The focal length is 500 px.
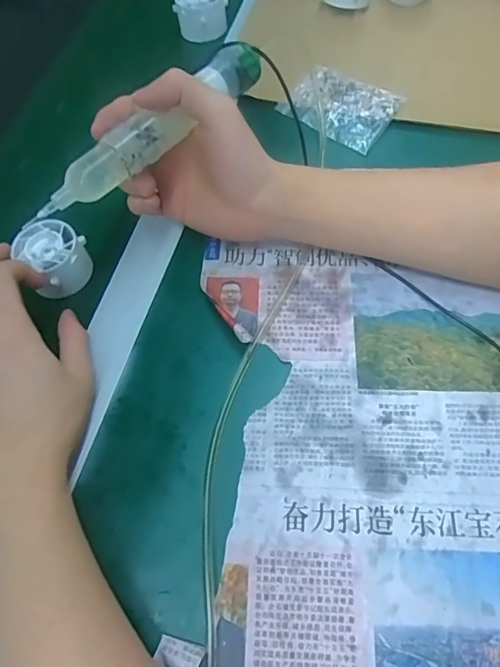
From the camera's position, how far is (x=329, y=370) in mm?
342

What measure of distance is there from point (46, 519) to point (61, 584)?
0.037 meters

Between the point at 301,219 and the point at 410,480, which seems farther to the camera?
the point at 301,219

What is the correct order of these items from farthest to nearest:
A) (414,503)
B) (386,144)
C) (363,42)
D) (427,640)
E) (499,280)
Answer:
(363,42)
(386,144)
(499,280)
(414,503)
(427,640)

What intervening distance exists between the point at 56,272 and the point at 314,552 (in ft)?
0.867

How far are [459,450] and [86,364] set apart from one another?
24.7cm

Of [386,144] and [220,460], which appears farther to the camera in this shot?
[386,144]

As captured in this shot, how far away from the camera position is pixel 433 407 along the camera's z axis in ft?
1.070

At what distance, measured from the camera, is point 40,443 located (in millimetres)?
293

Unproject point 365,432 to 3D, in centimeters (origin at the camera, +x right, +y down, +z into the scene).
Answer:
(7.4, 6.4, 32.0)

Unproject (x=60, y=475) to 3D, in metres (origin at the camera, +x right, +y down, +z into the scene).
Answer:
(-0.111, 0.083, 0.293)

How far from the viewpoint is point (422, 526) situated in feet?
0.965

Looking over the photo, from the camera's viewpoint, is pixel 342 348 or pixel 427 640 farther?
pixel 342 348

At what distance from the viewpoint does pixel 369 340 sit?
13.80 inches

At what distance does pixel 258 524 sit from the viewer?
0.974 ft

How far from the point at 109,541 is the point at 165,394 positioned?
0.314 feet

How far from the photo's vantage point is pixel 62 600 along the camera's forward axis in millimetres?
246

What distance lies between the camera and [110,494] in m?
0.309

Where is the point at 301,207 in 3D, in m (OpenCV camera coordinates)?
(0.036, -0.087, 0.345)

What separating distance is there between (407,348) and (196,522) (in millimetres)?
182

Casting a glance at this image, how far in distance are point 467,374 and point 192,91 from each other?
0.257 metres

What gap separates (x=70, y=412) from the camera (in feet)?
1.013

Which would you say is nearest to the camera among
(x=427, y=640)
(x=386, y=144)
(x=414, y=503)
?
(x=427, y=640)
